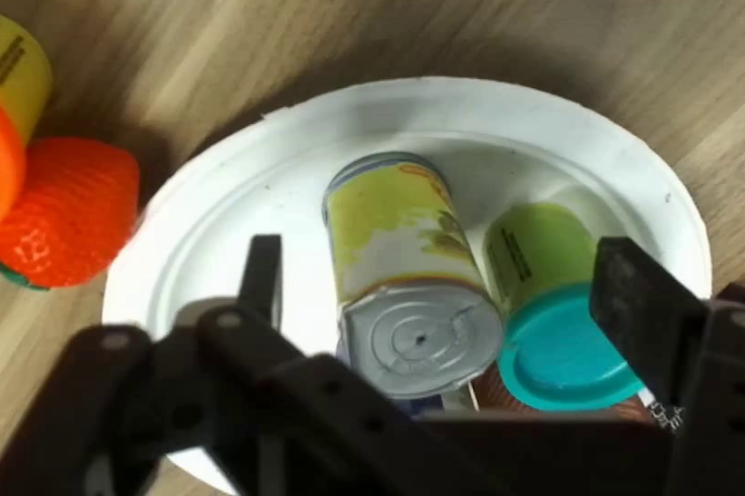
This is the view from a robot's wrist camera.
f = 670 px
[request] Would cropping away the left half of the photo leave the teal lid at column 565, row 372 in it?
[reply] yes
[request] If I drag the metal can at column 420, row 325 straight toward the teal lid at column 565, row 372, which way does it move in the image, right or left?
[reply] right
